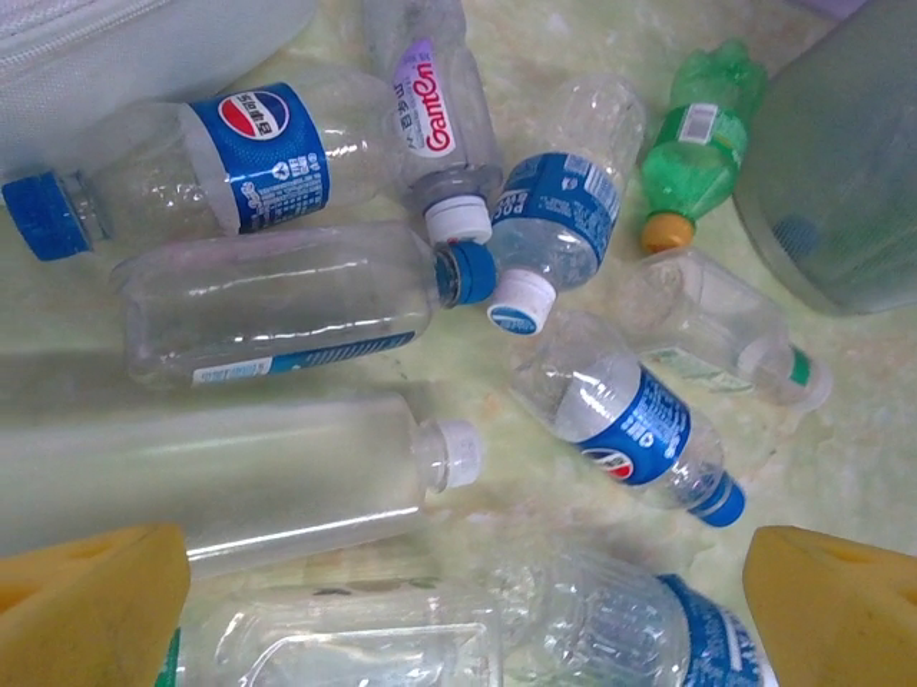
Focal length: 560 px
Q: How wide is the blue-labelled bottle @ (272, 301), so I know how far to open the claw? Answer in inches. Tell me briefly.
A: About 2.1 inches.
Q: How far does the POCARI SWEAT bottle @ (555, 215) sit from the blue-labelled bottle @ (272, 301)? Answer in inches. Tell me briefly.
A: About 5.5 inches.
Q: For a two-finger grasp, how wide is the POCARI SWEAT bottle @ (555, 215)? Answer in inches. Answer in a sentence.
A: My estimate is 2.4 inches.
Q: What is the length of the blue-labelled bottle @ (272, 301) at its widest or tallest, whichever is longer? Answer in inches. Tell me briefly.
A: Probably 6.2 inches.
